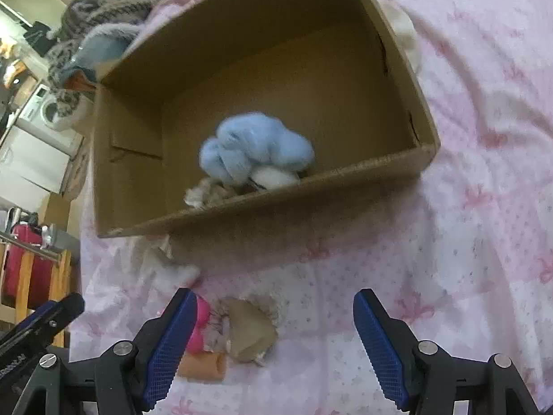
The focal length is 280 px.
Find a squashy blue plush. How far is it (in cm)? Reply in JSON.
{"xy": [253, 139], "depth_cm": 19.7}
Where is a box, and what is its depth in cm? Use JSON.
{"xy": [298, 44], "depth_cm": 24.7}
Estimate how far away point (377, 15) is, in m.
0.126
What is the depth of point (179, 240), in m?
0.293
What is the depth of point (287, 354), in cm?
19.0
